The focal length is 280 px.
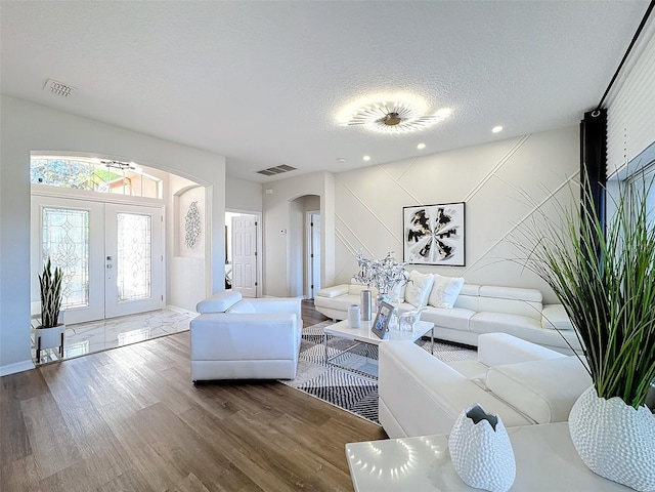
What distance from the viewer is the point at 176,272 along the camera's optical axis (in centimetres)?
553

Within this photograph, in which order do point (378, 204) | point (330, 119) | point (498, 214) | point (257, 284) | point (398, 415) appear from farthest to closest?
point (257, 284), point (378, 204), point (498, 214), point (330, 119), point (398, 415)

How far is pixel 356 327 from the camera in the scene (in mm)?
2941

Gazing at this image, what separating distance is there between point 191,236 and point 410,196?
4.10 m

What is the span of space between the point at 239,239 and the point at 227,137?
11.7 ft

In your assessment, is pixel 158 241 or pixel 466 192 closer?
pixel 466 192

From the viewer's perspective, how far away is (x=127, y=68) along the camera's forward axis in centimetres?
231

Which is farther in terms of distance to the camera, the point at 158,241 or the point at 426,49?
the point at 158,241

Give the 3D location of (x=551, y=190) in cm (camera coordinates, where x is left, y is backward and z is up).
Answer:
(-295, -368, 73)

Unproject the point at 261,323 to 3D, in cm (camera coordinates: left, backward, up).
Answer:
(59, -250, -69)

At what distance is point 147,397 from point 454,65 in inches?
148

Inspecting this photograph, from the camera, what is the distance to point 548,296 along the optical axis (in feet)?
12.0

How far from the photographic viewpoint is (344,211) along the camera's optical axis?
5.68 meters

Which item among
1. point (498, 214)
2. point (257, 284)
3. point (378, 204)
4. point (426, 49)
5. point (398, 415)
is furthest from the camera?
point (257, 284)

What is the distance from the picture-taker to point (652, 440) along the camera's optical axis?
2.25ft

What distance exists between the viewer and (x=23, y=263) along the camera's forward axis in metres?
2.88

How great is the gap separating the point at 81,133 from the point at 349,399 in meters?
4.03

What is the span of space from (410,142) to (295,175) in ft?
8.78

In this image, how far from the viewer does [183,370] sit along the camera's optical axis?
284cm

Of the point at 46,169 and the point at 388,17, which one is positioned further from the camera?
the point at 46,169

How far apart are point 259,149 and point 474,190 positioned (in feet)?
11.0

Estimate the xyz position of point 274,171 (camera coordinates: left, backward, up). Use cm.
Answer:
(106, -562, 149)

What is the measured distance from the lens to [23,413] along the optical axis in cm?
213
